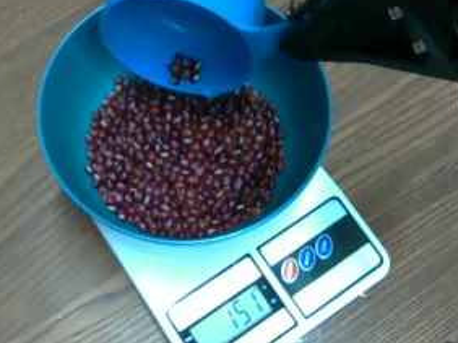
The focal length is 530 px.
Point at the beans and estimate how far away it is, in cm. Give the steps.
Location: (184, 164)
Edge pixels: (86, 152), (282, 169)
Apparent size = sqrt((282 - 86)^2 + (169 - 152)^2) = 197 px
Physical size: about 12.8 cm
Distance from the camera = focal length * physical size / apparent size = 530 * 12.8 / 197 = 34.4 cm
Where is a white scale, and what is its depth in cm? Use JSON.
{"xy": [315, 262], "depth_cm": 35.0}
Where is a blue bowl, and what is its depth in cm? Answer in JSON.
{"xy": [65, 130], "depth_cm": 32.9}
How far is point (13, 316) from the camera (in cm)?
36.1
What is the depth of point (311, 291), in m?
0.345
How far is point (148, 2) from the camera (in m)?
0.264
